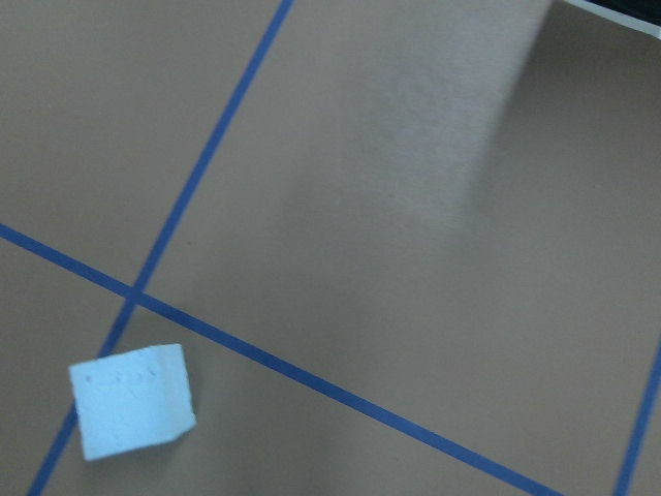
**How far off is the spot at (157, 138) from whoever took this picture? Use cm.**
39.8 cm

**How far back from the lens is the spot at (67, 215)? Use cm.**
38.7 cm

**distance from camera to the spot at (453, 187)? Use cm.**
39.4 cm

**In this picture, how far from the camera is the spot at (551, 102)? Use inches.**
16.0 in

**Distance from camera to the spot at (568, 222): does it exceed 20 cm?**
Yes

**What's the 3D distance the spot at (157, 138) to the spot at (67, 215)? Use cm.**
9.5 cm

